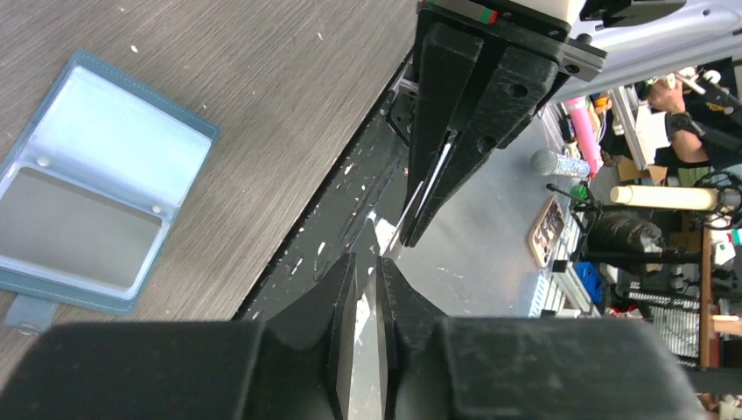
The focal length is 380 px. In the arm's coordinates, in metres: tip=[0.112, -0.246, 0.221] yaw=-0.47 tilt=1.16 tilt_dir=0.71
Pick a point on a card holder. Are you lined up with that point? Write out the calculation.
Card holder: at (104, 162)
Spot straight below the gripper: (192, 261)
Gap right in the image ≈ -0.068 m
Gap up in the image ≈ 0.067 m
Image right, in the arm's axes = (cos(yaw), sin(yaw)) = (cos(-0.47), sin(-0.47)) = (0.892, -0.453)
Image up, in the arm's axes = (-sin(yaw), cos(yaw)) = (0.453, 0.892)
Move = gap right × image right + gap up × image up = -0.068 × (0.892, -0.453) + 0.067 × (0.453, 0.892) = (-0.030, 0.091) m
New position = tip + move = (0.112, -0.246) + (-0.030, 0.091) = (0.082, -0.155) m
Distance to move = √((-0.030)² + 0.091²) = 0.096 m
Lined up (within 0.02 m)? 0.096 ≥ 0.02, so no
